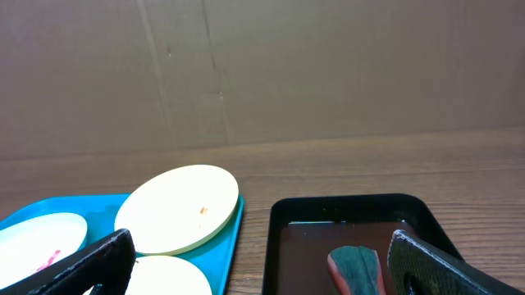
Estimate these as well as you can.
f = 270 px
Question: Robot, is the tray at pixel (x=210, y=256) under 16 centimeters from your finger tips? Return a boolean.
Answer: false

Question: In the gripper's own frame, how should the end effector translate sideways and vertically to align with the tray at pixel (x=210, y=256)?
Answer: left: 6.4 centimeters, down: 19.5 centimeters

